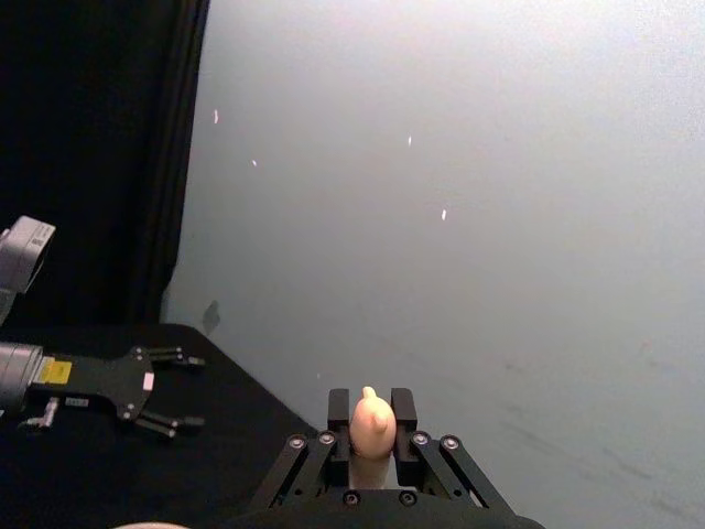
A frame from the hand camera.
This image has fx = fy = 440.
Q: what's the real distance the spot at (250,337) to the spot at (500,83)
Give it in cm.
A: They're about 57.9 centimetres apart.
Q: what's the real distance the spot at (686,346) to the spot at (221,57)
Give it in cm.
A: They're about 94.3 centimetres apart.
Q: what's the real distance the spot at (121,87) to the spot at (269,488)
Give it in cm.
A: They're about 97.2 centimetres apart.
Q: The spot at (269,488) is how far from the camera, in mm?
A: I'd say 126 millimetres.
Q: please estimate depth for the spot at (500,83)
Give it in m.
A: 0.484 metres from the camera.
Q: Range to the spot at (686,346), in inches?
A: The spot at (686,346) sits about 14.1 inches away.
